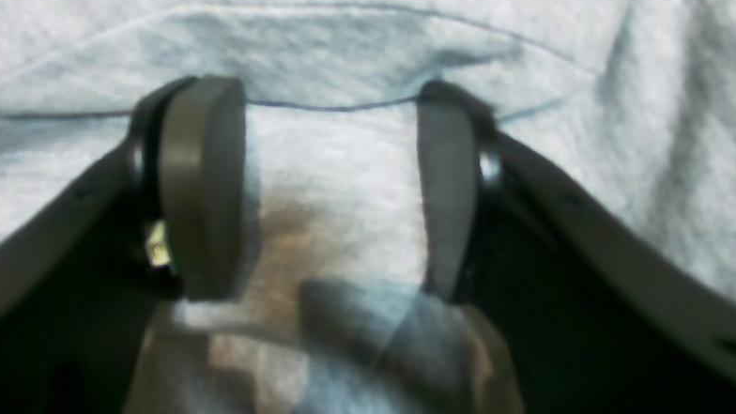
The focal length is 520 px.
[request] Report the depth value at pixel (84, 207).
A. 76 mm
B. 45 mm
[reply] A.
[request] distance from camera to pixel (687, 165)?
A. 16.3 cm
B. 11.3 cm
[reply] B.
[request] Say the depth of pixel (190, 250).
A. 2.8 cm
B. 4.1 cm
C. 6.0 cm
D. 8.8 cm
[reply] D.
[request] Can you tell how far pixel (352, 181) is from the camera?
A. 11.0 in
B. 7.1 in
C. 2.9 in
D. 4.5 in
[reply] D.
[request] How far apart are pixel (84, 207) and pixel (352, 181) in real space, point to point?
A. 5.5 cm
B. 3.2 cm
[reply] A.
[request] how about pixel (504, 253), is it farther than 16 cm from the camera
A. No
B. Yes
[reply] A.
